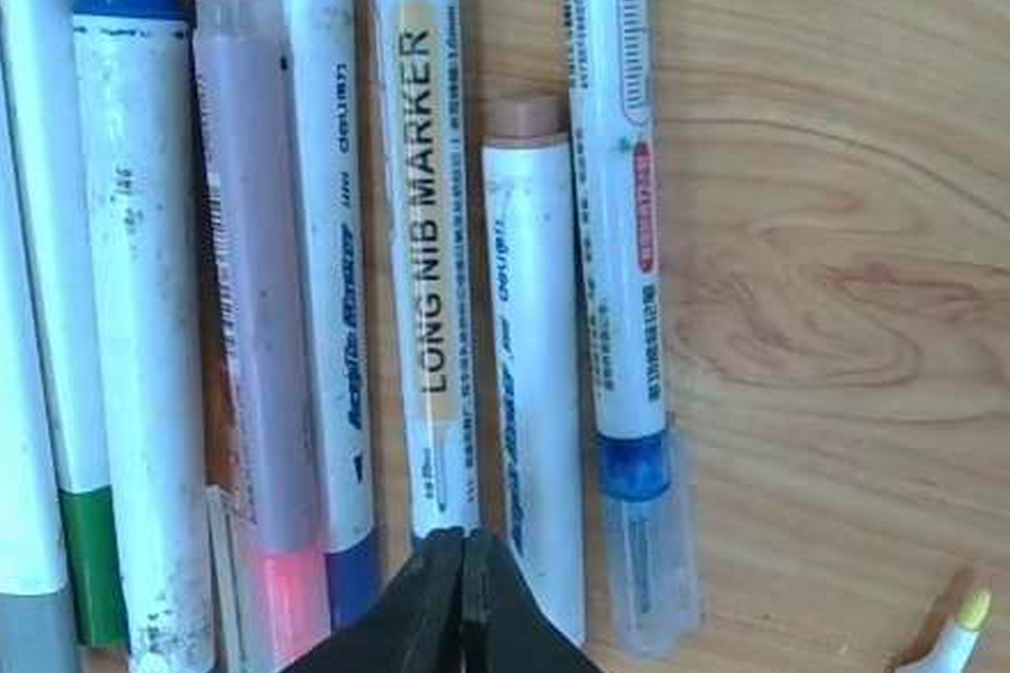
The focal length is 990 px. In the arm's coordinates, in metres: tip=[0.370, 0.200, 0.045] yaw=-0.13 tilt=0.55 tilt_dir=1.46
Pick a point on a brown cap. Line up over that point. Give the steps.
Brown cap: at (524, 118)
Going straight down, the gripper lands at: (473, 496)
Error right in the picture: about 0.009 m
Error up in the picture: about 0.063 m
Picture right, in the arm's axes = (cos(yaw), sin(yaw)) = (cos(-0.13), sin(-0.13)) = (0.992, -0.130)
Picture up, in the arm's axes = (-sin(yaw), cos(yaw)) = (0.130, 0.992)
Move = error right * picture right + error up * picture up = 0.009 * (0.992, -0.130) + 0.063 * (0.130, 0.992) = (0.017, 0.061) m
Target = tip + move = (0.370, 0.200) + (0.017, 0.061) = (0.387, 0.261) m
Length of the move = sqrt(0.017^2 + 0.061^2) = 0.063 m
Lined up before moving (within 0.02 m)? 0.063 >= 0.02, so no
